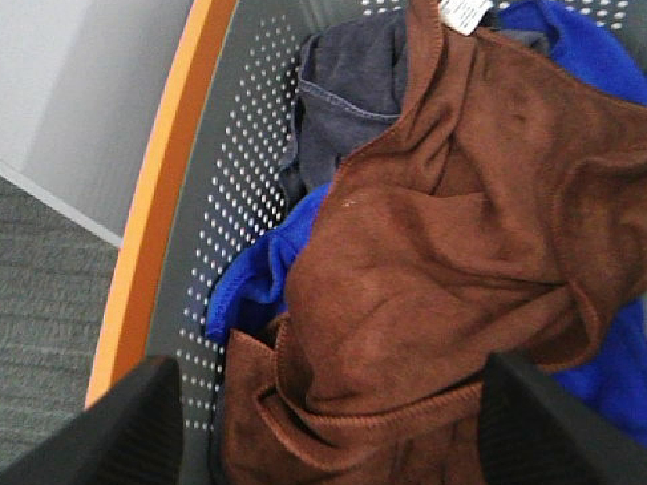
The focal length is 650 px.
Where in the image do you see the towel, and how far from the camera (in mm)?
(464, 271), 344 mm

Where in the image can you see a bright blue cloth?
[578, 48]

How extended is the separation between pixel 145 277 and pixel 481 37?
0.25m

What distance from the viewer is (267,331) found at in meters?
0.36

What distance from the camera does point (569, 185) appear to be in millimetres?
369

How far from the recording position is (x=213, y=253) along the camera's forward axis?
0.35 meters

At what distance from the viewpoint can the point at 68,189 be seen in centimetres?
50.4

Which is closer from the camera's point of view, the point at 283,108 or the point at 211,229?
the point at 211,229

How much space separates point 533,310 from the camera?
32.5 cm

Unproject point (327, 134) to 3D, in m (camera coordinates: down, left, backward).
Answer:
(-0.067, -0.002, -0.406)

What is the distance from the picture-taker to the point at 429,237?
0.35m

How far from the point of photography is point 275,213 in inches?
16.51

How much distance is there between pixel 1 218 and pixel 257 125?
4.257ft

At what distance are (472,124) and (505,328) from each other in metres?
0.12

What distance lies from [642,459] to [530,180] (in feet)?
0.95

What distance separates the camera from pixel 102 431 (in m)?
0.09

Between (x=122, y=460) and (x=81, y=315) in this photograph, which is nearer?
(x=122, y=460)

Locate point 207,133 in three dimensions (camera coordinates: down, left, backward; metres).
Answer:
(-0.057, 0.061, -0.344)

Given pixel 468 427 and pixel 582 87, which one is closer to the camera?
pixel 468 427

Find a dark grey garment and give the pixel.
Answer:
(351, 87)
